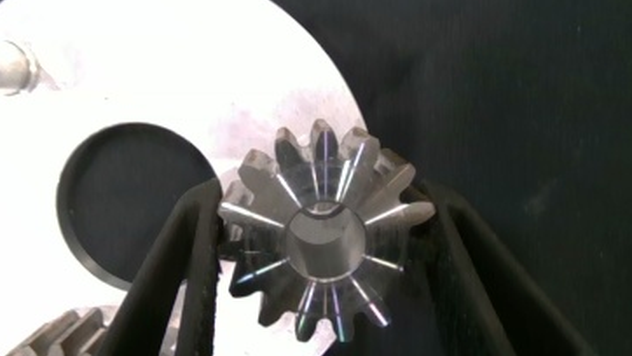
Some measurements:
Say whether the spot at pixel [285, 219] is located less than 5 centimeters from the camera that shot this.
Nope
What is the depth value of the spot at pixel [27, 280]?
The spot at pixel [27, 280] is at a depth of 16.3 centimeters.
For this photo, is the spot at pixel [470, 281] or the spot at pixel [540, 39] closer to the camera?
Between the spot at pixel [470, 281] and the spot at pixel [540, 39], the one that comes first in depth is the spot at pixel [470, 281].
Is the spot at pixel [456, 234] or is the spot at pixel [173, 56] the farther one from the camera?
Between the spot at pixel [456, 234] and the spot at pixel [173, 56], the more distant from the lens is the spot at pixel [173, 56].
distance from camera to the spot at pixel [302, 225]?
In camera coordinates, the spot at pixel [302, 225] has a depth of 10.4 centimeters.
